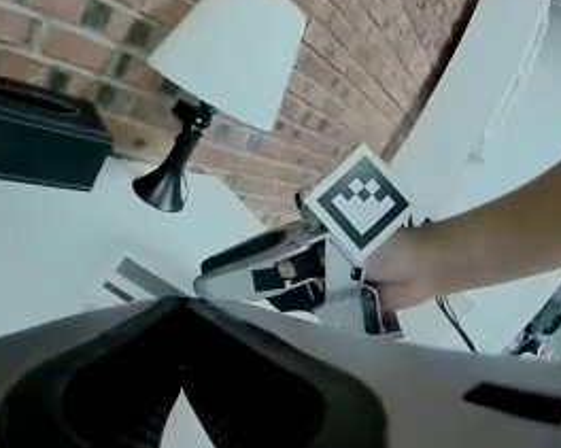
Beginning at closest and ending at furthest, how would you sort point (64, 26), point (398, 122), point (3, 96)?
point (3, 96)
point (64, 26)
point (398, 122)

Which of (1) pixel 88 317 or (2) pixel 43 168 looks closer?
(1) pixel 88 317

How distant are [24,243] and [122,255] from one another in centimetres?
11.7

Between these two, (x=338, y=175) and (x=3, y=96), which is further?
(x=3, y=96)

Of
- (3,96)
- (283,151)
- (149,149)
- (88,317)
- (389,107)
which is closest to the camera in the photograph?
(88,317)

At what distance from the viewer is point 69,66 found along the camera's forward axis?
0.358 metres

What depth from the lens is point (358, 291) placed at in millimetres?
269

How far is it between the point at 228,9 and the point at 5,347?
0.420 meters

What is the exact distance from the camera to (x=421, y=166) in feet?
4.393

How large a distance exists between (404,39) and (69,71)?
1.039m

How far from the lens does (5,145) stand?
0.869 ft

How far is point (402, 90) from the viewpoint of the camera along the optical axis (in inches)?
46.98

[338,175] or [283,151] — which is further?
[283,151]

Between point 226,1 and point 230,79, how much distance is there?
110 mm

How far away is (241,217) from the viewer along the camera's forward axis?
0.657m

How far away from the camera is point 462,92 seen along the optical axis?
4.009ft

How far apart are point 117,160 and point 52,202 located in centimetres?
21.7

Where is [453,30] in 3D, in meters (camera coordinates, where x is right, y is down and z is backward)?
(0.812, -0.779, -1.242)

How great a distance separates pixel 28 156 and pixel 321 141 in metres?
0.846

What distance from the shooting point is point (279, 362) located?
0.078 meters

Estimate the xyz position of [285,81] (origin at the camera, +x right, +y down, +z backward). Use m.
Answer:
(0.015, -0.206, -0.449)

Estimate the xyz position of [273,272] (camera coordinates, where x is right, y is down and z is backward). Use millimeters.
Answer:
(-5, 40, -272)

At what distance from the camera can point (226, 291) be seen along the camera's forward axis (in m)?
0.281
